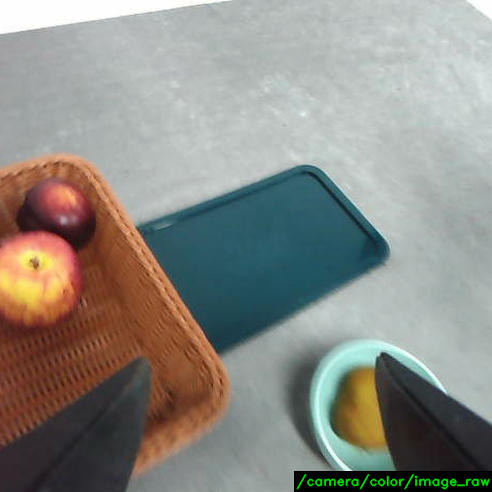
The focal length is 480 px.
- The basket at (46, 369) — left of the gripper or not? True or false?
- true
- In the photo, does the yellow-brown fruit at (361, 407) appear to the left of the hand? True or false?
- false
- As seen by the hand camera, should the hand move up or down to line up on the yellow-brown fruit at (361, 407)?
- down
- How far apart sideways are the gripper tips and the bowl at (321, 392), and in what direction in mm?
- 49 millimeters right
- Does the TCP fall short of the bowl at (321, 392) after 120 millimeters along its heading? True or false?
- true
